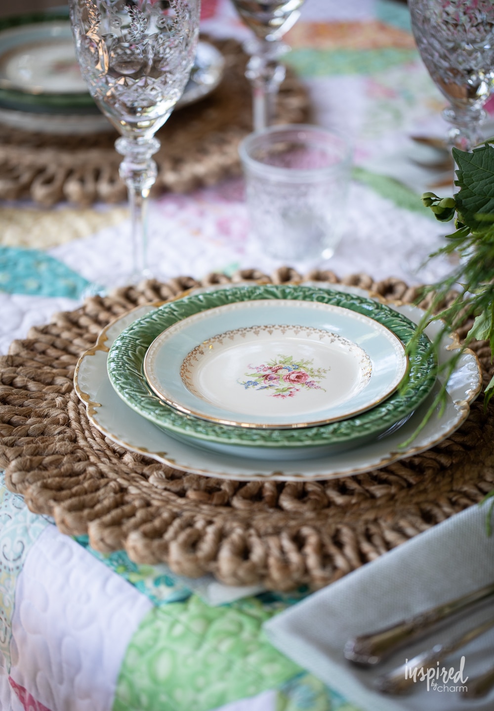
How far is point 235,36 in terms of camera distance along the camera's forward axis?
4.40 ft

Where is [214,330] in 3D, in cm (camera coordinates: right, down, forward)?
(-2, -2, 51)

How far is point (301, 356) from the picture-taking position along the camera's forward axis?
49 centimetres

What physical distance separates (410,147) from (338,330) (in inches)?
21.1

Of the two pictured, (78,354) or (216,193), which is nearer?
(78,354)

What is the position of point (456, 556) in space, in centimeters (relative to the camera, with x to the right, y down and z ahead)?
(11, 10, 38)

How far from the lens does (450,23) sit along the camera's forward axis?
0.63m

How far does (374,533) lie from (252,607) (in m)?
0.08

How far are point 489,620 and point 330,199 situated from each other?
20.6 inches

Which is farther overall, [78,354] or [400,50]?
[400,50]

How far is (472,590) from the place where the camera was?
0.37 m

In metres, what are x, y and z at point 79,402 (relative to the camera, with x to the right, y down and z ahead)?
(-0.11, 0.03, 0.49)

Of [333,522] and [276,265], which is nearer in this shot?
[333,522]

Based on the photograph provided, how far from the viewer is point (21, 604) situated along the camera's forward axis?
0.44 meters

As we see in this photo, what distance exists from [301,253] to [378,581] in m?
0.49

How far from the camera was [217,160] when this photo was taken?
2.95 ft

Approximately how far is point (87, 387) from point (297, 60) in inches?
38.6

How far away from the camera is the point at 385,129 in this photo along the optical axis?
40.9 inches

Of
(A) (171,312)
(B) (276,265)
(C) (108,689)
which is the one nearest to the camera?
(C) (108,689)

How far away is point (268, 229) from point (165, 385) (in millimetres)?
397

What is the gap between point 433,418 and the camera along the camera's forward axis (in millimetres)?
436

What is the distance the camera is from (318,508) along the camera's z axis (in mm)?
407

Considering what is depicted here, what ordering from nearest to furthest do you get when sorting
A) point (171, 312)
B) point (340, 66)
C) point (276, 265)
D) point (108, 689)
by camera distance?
point (108, 689), point (171, 312), point (276, 265), point (340, 66)
